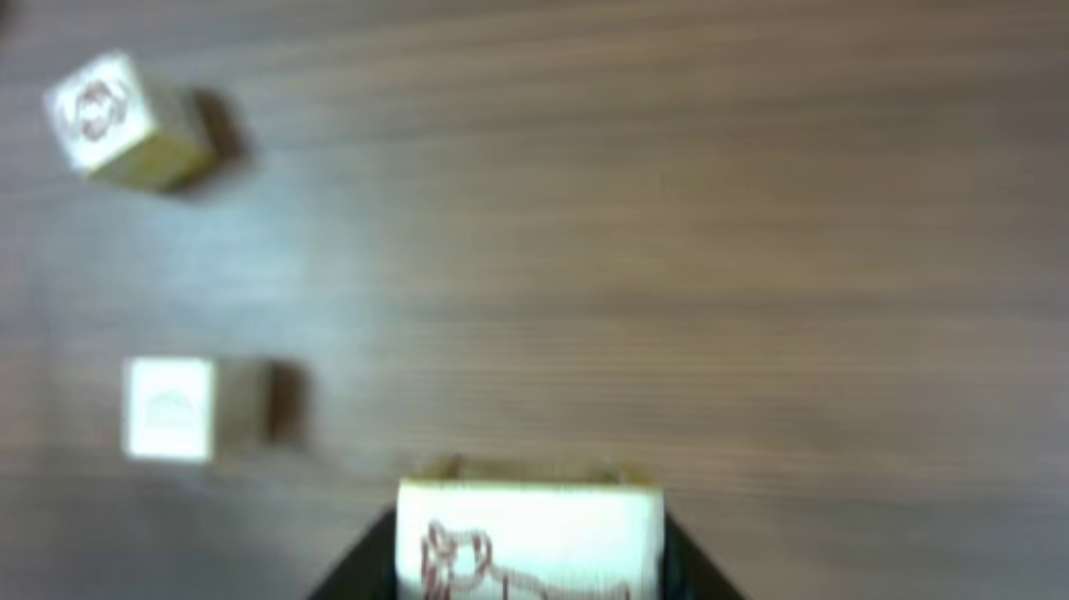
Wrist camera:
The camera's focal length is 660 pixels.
### In this picture, how far from the camera is the red animal drawing at <475, 586>, in inches? No need to be exact. Say it as you would aloud.
three inches

### narrower than 0.81 inches, the cube at <125, 123>?
no

